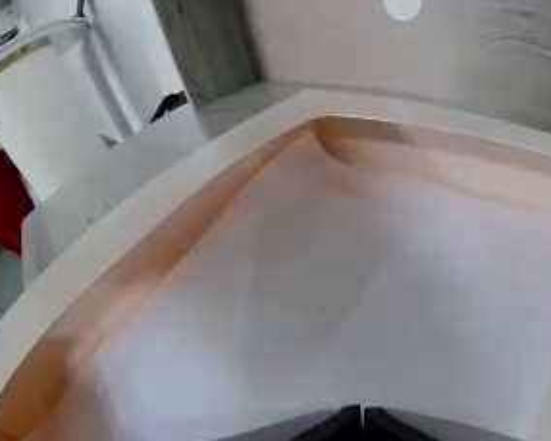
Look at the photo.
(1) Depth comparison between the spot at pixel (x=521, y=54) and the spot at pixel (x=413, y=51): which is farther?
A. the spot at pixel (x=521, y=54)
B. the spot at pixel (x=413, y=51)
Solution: B
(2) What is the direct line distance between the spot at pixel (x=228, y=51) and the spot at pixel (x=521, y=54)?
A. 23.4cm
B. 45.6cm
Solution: B
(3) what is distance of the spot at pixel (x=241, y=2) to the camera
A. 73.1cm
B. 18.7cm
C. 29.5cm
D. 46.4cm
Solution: D
